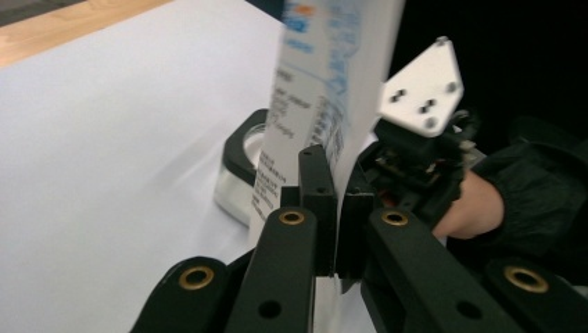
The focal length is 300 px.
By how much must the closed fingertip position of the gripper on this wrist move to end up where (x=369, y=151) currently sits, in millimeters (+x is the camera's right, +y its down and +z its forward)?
(51, -14, 130)

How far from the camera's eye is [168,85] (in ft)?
1.193

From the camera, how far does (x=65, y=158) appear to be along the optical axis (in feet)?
0.894

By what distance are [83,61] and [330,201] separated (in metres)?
0.387

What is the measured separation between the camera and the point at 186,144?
32.2 centimetres

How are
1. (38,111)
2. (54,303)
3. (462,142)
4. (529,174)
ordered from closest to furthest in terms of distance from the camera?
(462,142)
(54,303)
(529,174)
(38,111)

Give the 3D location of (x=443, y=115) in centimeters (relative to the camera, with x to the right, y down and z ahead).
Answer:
(8.6, -2.9, 17.3)

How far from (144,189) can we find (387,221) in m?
0.262

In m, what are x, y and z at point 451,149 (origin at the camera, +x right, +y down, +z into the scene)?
(0.098, -0.011, 0.187)

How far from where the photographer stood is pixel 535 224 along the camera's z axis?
0.254 meters

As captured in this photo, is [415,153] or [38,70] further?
[38,70]

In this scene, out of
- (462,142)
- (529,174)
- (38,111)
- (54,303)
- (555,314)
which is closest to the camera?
(555,314)

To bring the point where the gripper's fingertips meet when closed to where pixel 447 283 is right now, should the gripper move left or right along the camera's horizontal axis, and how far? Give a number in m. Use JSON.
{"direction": "right", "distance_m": 0.017}

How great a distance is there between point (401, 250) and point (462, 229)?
0.223m

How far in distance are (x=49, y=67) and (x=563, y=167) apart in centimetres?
52.7

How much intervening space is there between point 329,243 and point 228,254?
0.204 m

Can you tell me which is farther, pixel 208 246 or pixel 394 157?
pixel 208 246

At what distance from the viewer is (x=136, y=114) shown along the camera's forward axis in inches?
12.79

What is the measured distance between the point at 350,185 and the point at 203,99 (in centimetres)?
32.0

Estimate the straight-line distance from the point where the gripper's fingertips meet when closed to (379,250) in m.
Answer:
0.047

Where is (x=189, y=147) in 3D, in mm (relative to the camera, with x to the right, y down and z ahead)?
(-112, -20, 321)

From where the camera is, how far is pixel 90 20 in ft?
1.364

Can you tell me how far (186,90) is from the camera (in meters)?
0.368

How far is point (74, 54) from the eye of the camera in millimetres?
347

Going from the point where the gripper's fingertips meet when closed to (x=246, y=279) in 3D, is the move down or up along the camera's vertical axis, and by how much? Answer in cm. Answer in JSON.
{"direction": "down", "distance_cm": 1.9}

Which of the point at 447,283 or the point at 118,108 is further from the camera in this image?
the point at 118,108

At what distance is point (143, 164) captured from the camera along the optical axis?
294mm
